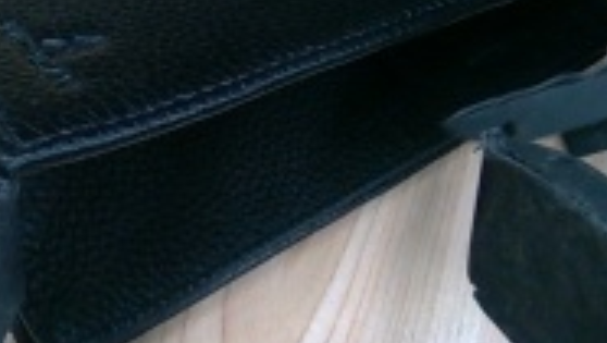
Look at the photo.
(1) What distance is there between the surface at [389, 230] and the black grained leather wallet near [249, 31]? In millimetres, please.
Solution: About 75 mm apart.
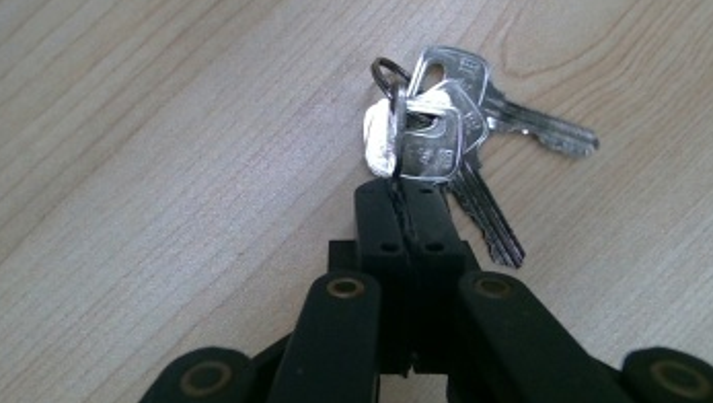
(2) What distance is there between the surface at [609, 144] and the surface at [531, 332]? In millimetres, please.
Solution: About 78 mm apart.
